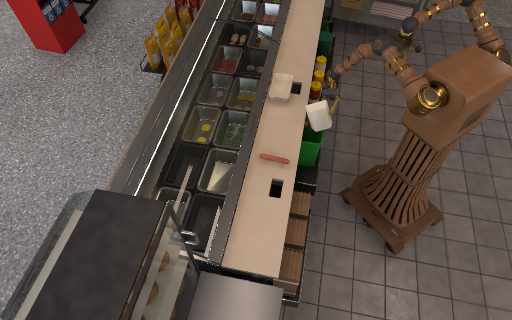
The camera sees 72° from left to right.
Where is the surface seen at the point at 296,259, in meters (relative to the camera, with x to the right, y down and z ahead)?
(0.186, 0.457, 1.618)

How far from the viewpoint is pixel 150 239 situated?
86.5 cm

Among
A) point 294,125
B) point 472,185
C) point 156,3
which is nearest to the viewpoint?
point 294,125

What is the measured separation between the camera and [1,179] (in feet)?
8.94

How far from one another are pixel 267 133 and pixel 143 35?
8.586 ft

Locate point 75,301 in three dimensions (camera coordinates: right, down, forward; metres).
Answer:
(-0.400, 0.314, 0.781)

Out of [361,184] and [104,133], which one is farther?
[104,133]

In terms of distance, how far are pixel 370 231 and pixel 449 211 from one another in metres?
0.62

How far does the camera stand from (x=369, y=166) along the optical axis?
277.9 centimetres

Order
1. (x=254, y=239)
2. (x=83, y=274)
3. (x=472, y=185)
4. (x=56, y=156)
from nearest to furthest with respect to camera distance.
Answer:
(x=83, y=274) < (x=254, y=239) < (x=472, y=185) < (x=56, y=156)

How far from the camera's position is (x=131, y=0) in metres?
4.15

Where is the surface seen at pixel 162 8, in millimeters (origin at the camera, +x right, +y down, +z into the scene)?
(-1075, -1742, 4051)

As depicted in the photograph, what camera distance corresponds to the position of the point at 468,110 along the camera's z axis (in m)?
1.46

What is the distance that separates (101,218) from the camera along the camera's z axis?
89.7 centimetres

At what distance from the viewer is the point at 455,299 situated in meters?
2.20

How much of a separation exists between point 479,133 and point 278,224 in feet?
7.73

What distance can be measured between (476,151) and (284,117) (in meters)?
1.92

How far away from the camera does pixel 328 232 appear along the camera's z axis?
246.1 centimetres

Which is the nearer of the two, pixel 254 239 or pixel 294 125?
pixel 254 239

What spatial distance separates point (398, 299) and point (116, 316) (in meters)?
1.94

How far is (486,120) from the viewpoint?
3049 mm

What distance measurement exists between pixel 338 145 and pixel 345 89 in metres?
0.67

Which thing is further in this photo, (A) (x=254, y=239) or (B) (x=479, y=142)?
(B) (x=479, y=142)
